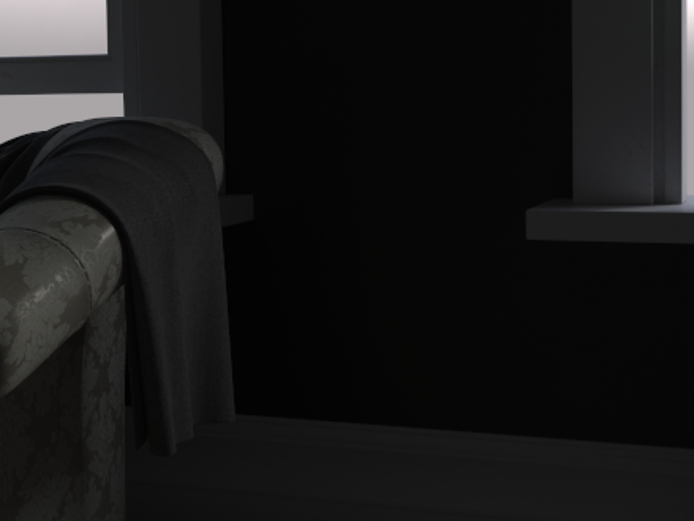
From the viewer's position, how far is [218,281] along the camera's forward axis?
2.61 meters

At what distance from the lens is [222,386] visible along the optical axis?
2625 millimetres

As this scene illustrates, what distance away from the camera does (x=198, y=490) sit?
3.76 m

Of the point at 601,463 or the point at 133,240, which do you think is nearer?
the point at 133,240

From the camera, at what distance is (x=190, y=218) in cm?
251

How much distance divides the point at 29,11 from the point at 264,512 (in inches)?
58.4

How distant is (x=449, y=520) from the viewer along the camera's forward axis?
11.6ft

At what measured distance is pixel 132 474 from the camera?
384cm

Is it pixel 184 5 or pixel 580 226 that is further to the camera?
pixel 184 5

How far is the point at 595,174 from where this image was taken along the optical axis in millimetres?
3199

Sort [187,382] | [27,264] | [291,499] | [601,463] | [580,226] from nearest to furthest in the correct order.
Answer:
[27,264] < [187,382] < [580,226] < [601,463] < [291,499]

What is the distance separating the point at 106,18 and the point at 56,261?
1675 millimetres

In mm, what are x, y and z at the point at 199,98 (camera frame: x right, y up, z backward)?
(-370, 408, -3504)

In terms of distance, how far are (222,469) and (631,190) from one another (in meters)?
1.33

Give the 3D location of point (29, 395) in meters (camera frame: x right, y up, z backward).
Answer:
(-0.54, -0.23, -2.38)

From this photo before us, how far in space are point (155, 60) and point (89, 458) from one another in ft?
4.15

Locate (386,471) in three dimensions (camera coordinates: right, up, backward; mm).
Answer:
(99, -531, -3586)

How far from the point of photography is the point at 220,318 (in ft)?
8.58

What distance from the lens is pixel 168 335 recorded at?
239cm

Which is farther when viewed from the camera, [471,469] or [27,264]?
[471,469]

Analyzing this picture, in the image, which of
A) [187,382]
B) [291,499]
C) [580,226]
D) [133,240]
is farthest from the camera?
[291,499]

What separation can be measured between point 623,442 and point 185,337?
131cm

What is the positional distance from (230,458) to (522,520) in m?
0.79
